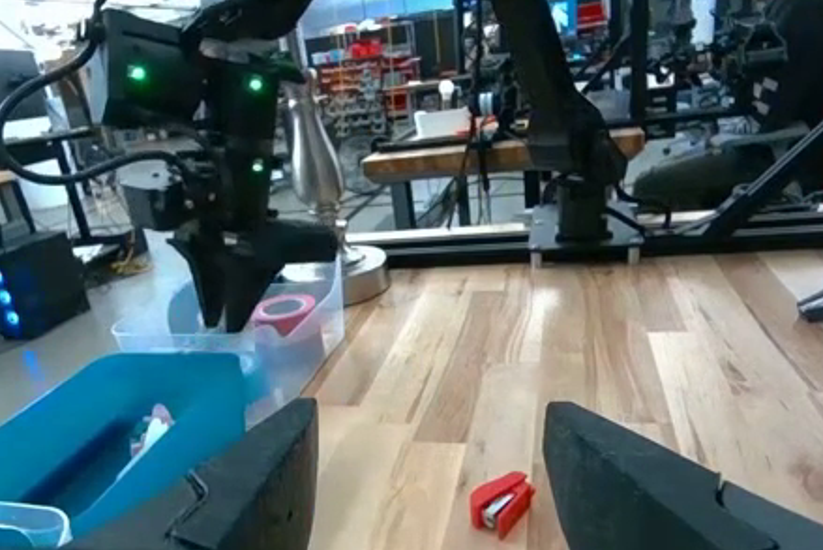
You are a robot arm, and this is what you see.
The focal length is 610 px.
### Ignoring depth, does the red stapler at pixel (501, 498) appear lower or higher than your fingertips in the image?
In the image, the red stapler at pixel (501, 498) appears lower than the fingertips.

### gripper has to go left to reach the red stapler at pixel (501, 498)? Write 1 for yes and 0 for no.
0

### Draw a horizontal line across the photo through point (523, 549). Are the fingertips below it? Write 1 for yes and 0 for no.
0.

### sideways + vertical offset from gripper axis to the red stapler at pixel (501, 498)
It's 2.3 in right and 6.0 in down.

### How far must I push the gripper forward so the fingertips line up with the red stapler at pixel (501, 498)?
Around 7.9 in to go.

